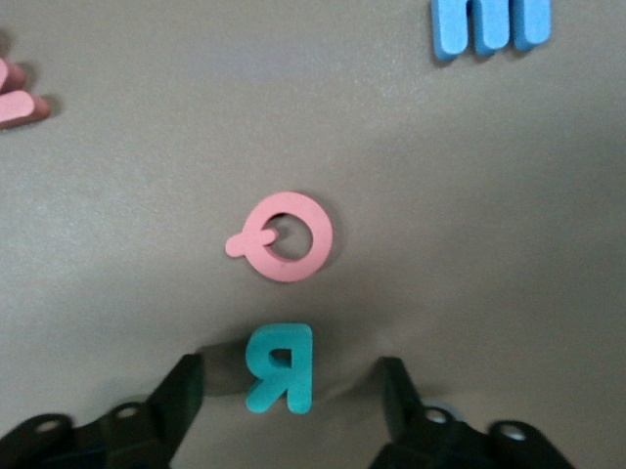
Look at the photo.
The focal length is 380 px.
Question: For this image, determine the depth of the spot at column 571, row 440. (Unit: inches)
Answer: Around 6.0 inches.

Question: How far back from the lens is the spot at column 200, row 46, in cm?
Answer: Around 13.4 centimeters.

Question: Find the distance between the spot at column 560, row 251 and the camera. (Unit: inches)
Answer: 5.5 inches, roughly.

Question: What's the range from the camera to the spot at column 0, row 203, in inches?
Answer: The depth is 5.6 inches.

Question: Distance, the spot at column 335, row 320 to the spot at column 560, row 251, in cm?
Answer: I'd say 8.9 centimeters.

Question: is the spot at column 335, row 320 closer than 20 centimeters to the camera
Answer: yes

